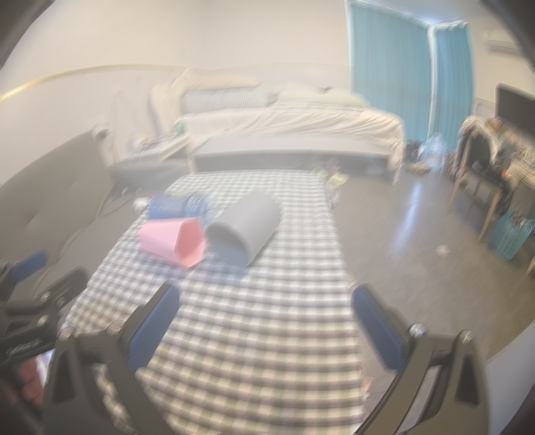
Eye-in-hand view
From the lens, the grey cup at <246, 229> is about 24 cm away.
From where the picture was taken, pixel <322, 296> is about 23 cm away.
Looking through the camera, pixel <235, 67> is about 237 cm away.
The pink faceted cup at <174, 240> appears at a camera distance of 24 cm.
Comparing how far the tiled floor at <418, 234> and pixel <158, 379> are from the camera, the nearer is pixel <158, 379>.
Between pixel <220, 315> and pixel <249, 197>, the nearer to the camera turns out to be pixel <220, 315>.
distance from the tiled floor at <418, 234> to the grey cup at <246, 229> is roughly 127 cm
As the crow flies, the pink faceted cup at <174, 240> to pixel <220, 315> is 11 cm.
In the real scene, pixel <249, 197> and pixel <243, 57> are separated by 315 cm, point to point.
